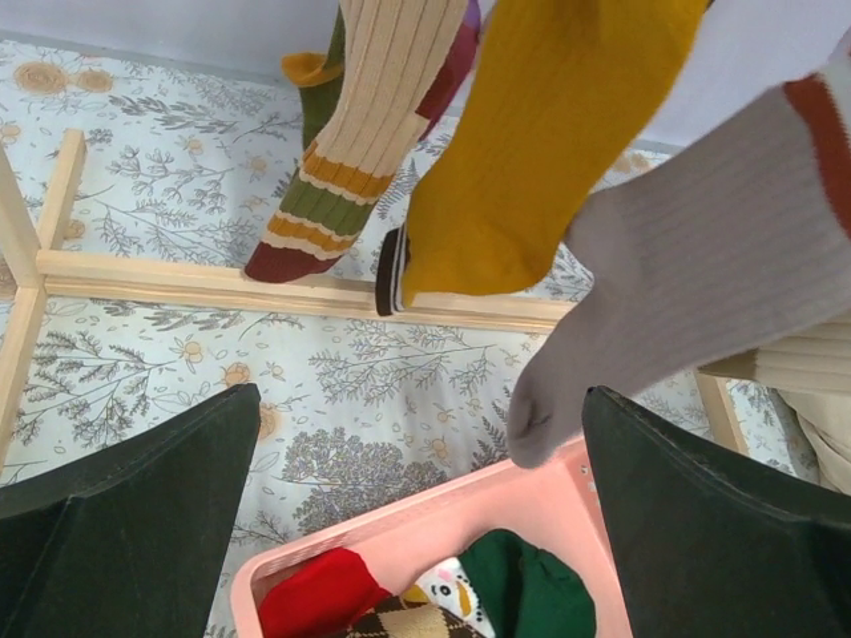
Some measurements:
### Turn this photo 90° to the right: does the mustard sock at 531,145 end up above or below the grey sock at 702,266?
Above.

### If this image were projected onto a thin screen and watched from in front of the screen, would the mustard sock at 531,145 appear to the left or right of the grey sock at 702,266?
Left.

